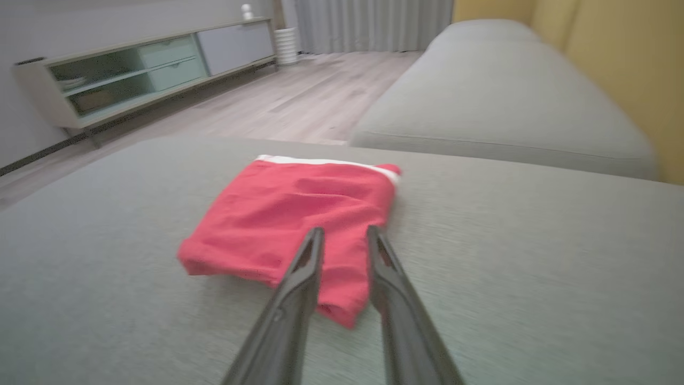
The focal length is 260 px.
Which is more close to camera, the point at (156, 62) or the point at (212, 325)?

The point at (212, 325).

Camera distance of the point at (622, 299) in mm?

171 mm.

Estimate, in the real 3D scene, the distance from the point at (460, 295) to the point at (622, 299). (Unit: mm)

110 mm.

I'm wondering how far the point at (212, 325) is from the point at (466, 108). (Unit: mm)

570 mm.

